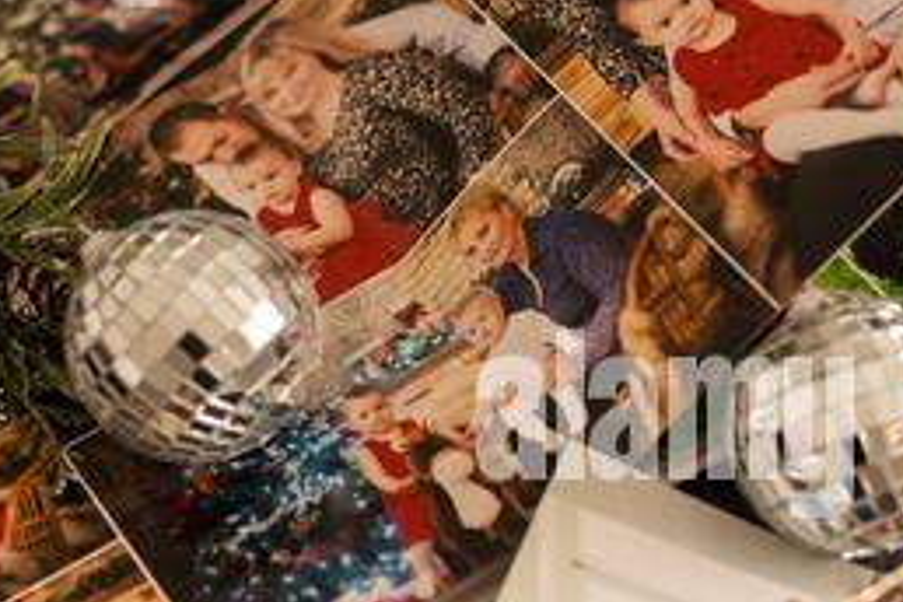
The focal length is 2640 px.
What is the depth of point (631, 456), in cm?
51.4
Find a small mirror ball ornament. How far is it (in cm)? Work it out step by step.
Position in the image: (852, 425)
Edge pixels: (841, 554), (862, 299)
Apparent size = sqrt((862 - 841)**2 + (554 - 299)**2) = 256 px
True size ~ 4.7 cm
Depth = focal length * true size / apparent size = 2640 * 4.7 / 256 = 48.5 cm
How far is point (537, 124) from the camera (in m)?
0.53
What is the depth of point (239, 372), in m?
0.49
